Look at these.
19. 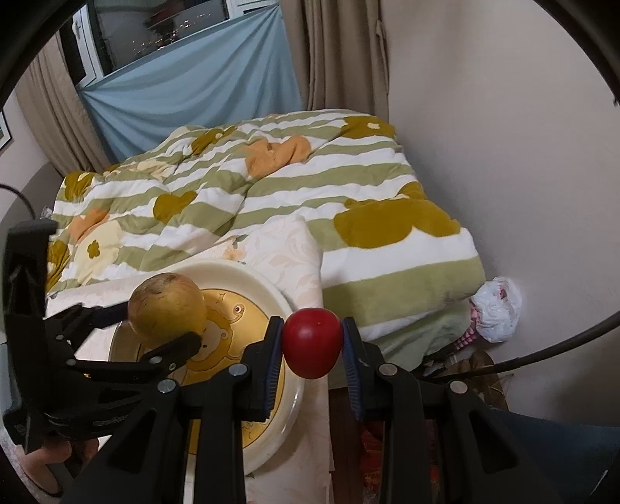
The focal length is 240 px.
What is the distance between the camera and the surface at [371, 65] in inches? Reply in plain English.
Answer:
32.1 inches.
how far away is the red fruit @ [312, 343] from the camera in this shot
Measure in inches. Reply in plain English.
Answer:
Looks like 4.1 inches.
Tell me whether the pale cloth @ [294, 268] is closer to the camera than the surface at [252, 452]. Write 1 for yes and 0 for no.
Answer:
0
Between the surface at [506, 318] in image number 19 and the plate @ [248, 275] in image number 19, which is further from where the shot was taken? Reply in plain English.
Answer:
The surface at [506, 318] in image number 19 is further away.
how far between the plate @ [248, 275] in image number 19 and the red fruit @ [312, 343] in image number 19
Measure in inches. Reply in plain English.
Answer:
About 4.5 inches, straight-line.
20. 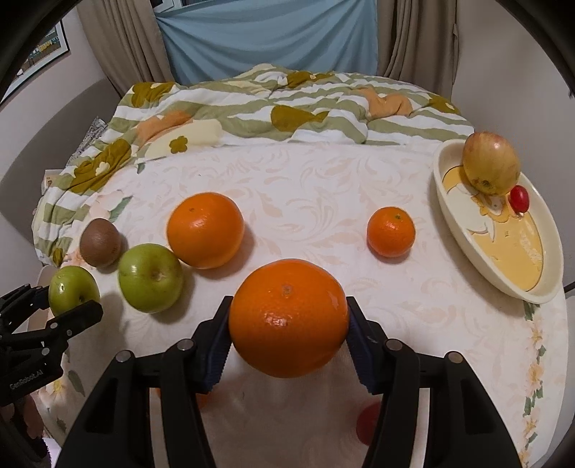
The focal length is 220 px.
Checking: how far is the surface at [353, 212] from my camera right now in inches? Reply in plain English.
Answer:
Roughly 7.1 inches.
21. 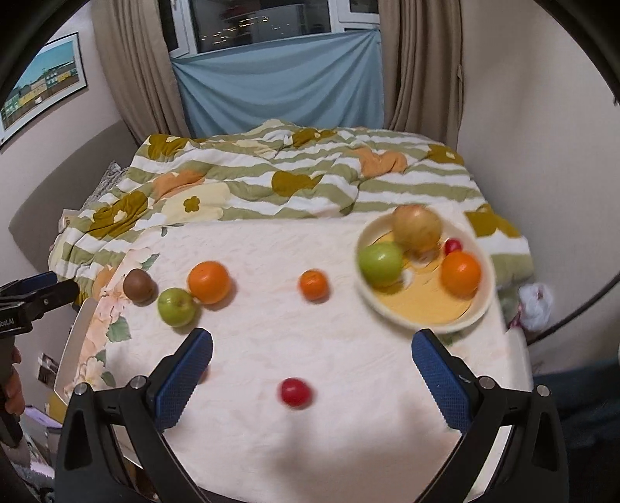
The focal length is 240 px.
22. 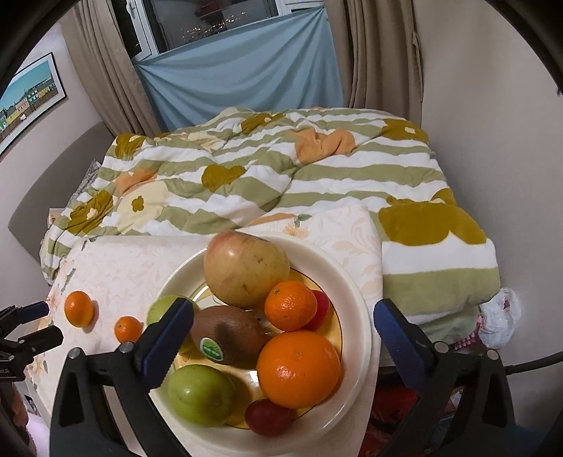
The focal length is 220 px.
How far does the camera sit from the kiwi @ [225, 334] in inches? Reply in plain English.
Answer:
I'd estimate 5.0 inches.
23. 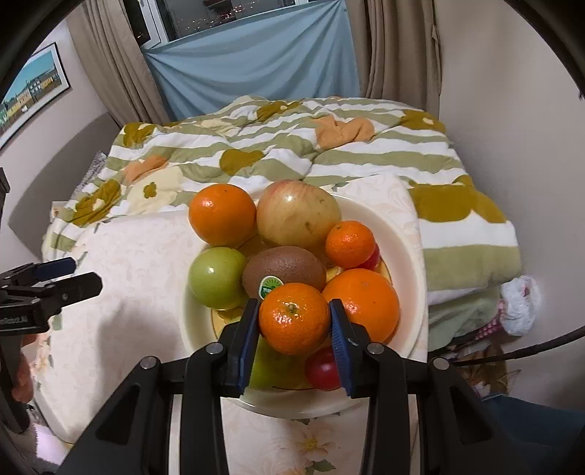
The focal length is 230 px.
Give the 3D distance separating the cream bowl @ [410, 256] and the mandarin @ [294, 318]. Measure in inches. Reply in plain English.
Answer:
The distance is about 4.4 inches.
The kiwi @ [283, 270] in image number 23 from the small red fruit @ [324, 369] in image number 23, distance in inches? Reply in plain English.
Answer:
~2.7 inches
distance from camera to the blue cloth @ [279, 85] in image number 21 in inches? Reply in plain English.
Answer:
The depth is 45.2 inches.
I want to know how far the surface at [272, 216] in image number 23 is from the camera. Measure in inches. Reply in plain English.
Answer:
Close to 6.4 inches.
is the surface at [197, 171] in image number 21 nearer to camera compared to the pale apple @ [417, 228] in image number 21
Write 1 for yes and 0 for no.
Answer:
0
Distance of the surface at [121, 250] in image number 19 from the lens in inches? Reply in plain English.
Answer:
It's about 22.4 inches away.
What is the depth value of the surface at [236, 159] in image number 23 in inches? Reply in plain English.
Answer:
Around 25.0 inches.
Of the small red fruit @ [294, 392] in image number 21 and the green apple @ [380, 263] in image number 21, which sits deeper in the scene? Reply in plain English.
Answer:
My answer is the green apple.
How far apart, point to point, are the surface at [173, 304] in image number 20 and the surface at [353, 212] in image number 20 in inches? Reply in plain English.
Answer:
That's roughly 6.3 inches.
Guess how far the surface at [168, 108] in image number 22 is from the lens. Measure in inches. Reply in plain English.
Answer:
Roughly 47.8 inches from the viewpoint.
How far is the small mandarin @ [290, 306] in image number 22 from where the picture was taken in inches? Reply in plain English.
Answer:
Depth: 5.2 inches.
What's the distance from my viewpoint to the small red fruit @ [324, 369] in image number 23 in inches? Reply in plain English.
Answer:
I'd estimate 5.0 inches.
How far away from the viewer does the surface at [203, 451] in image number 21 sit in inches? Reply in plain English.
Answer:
Around 7.0 inches.
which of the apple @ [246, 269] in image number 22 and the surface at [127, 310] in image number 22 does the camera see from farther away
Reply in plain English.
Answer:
The surface at [127, 310] in image number 22, by depth.
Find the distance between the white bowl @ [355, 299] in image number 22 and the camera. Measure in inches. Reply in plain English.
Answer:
Close to 5.9 inches.
